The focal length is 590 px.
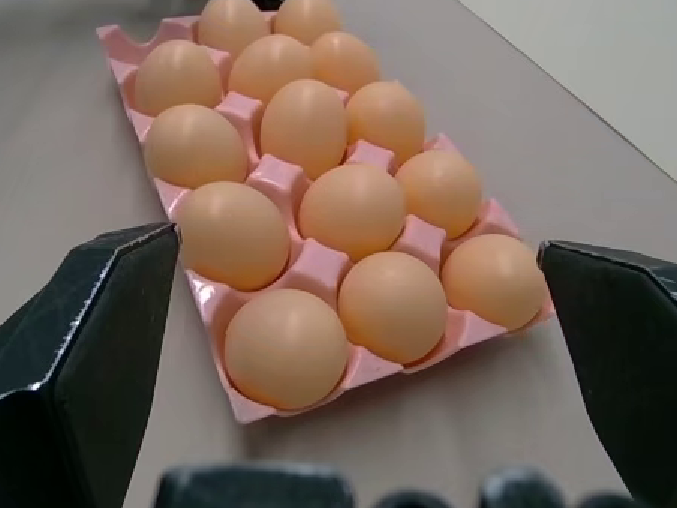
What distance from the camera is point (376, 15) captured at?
1.401 feet

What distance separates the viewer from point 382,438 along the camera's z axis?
214mm

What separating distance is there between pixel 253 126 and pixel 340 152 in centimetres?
4.2

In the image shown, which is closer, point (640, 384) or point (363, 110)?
point (640, 384)

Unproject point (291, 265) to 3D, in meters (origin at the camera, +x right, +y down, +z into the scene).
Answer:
(-0.018, 0.004, 0.230)

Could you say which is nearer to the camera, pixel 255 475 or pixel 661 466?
pixel 255 475

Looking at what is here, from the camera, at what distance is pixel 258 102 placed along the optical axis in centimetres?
27.2

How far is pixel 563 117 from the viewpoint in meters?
0.376

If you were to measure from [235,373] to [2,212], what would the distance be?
13.9cm

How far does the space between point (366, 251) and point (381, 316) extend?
0.035m

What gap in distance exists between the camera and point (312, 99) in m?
0.259

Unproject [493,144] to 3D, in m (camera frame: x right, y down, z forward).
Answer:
(0.091, -0.064, 0.343)

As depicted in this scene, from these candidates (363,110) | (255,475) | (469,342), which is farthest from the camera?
(363,110)

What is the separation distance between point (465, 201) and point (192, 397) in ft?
0.442

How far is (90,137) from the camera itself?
29.2 centimetres

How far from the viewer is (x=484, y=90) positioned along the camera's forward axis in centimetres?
38.1

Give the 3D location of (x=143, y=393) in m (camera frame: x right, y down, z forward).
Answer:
(-0.027, 0.019, 0.083)

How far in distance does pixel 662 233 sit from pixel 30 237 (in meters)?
0.313

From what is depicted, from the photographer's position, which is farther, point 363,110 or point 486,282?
point 363,110

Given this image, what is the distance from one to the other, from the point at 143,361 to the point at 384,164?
197mm

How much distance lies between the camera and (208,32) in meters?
0.307

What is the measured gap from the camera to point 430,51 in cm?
40.4

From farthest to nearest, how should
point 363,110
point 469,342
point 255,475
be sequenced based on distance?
1. point 363,110
2. point 469,342
3. point 255,475
